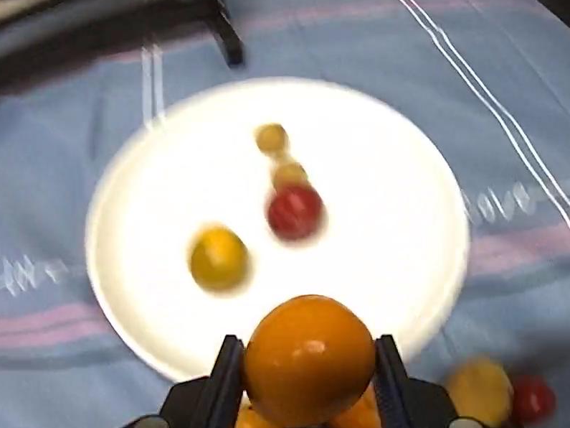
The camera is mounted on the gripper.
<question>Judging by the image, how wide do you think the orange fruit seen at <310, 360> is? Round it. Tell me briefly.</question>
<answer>The orange fruit seen at <310, 360>: about 4 centimeters.</answer>
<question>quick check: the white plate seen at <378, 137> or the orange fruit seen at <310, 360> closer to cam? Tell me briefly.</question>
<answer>The orange fruit is in front.</answer>
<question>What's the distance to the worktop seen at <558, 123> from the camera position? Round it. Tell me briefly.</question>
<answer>Its depth is about 37 centimeters.</answer>
